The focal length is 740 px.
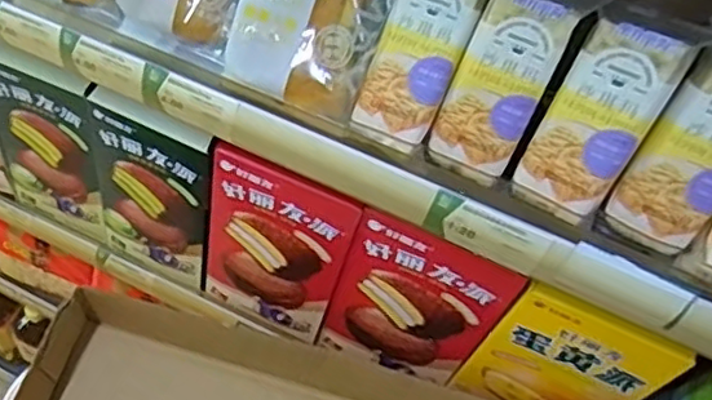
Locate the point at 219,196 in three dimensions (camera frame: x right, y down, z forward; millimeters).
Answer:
(-111, -3, 582)

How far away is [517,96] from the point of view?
44.3cm

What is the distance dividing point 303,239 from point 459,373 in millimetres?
181

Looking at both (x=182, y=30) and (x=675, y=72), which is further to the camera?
(x=182, y=30)

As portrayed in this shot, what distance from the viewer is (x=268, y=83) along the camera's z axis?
0.46 meters

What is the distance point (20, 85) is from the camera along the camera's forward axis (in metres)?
0.57

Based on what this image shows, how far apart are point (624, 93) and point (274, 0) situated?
0.20m

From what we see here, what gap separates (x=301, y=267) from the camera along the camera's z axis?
611 millimetres

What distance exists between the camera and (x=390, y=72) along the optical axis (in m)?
0.45

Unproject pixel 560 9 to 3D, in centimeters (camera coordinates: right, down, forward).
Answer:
(10.1, -10.0, 41.7)

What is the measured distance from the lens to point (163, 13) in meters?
0.48

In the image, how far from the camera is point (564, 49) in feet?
1.43

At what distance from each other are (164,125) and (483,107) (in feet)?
0.78

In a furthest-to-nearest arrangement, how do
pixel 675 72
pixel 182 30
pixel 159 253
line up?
pixel 159 253, pixel 182 30, pixel 675 72

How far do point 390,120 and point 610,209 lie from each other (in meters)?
0.13

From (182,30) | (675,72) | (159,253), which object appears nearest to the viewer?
(675,72)

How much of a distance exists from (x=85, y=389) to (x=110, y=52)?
1.007 feet

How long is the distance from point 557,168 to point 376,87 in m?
0.11

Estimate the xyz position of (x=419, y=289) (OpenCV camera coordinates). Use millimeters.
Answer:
(42, 66, 577)

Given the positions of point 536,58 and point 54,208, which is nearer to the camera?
point 536,58

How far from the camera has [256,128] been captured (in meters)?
0.49

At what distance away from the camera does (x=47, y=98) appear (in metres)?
0.58

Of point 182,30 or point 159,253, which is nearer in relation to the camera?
point 182,30
